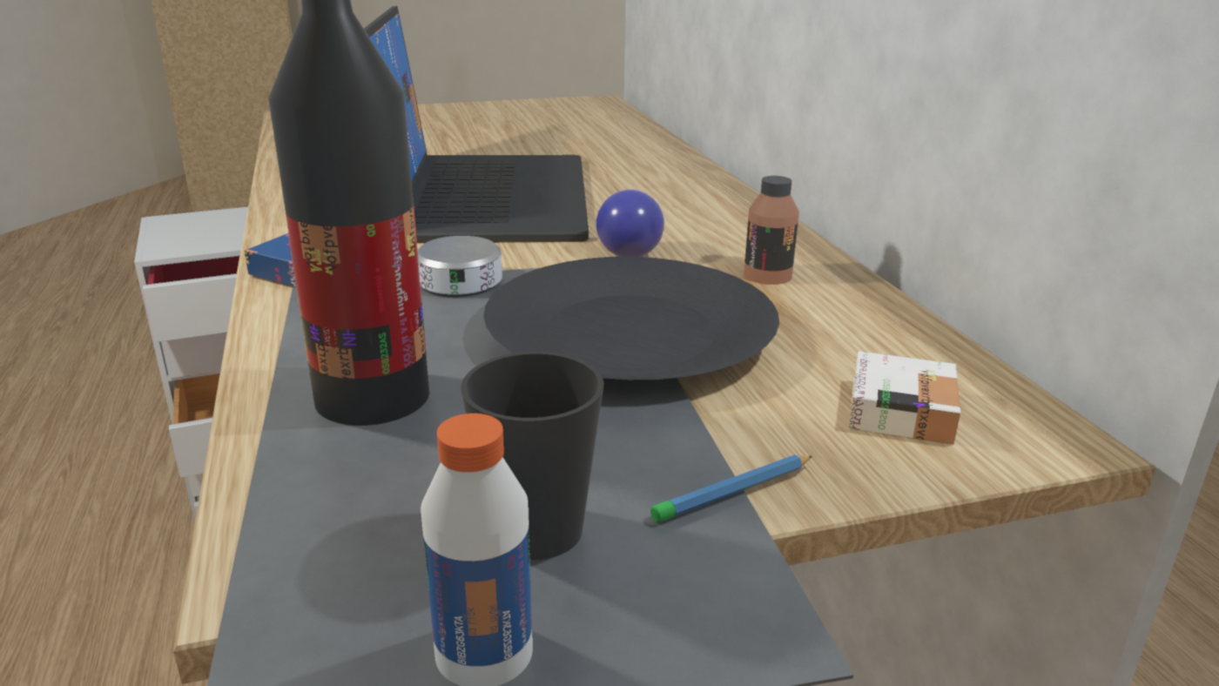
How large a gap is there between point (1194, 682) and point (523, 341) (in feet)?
4.426

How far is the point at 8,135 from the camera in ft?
10.583

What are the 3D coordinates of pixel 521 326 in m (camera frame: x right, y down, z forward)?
(-0.078, -0.014, 0.814)

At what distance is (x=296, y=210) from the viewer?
62.0 centimetres

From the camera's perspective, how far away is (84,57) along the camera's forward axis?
3.432 meters

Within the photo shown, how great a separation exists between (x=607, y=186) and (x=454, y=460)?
0.867 meters

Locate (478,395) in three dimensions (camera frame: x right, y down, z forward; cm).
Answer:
(-7.8, 3.1, 54.9)

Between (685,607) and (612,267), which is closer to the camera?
(685,607)

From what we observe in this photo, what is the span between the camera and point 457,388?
0.737 meters

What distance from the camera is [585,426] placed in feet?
1.690

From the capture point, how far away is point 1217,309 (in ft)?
2.010

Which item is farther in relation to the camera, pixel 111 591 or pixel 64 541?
pixel 64 541

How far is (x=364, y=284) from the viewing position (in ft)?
2.091

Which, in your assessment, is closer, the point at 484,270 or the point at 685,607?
the point at 685,607

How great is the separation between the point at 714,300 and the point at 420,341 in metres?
0.304

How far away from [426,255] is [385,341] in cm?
25.4

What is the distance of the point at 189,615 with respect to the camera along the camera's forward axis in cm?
51.0
